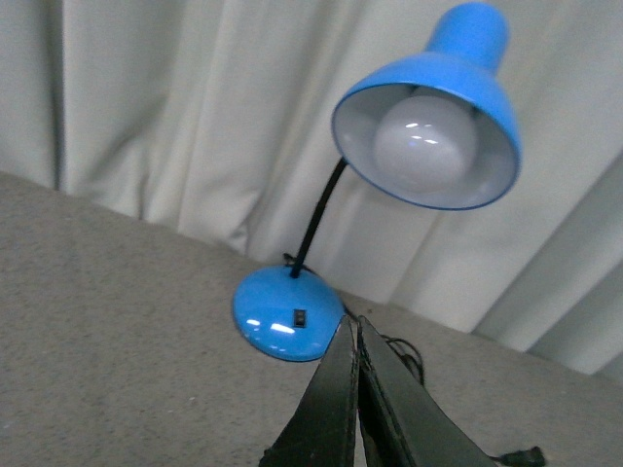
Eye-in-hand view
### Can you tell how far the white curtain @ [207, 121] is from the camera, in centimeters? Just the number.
41.5

